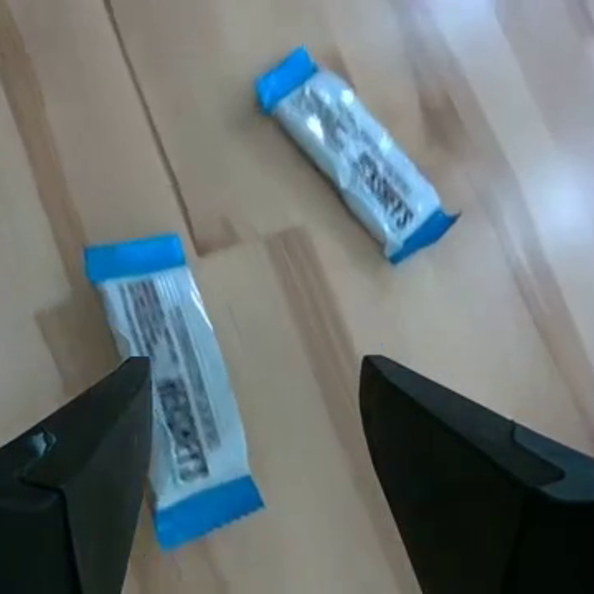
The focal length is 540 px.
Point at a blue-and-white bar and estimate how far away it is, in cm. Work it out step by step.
Pixel: (175, 393)
Edge pixels: (136, 239), (212, 530)
Size in the image = sqrt((212 - 136)^2 + (530 - 239)^2) = 301 px
Real size: about 9.3 cm
Distance from the camera = focal length * real size / size in the image = 540 * 9.3 / 301 = 16.7 cm
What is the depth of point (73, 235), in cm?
17.7
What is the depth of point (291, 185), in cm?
20.2
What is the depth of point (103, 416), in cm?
7.8
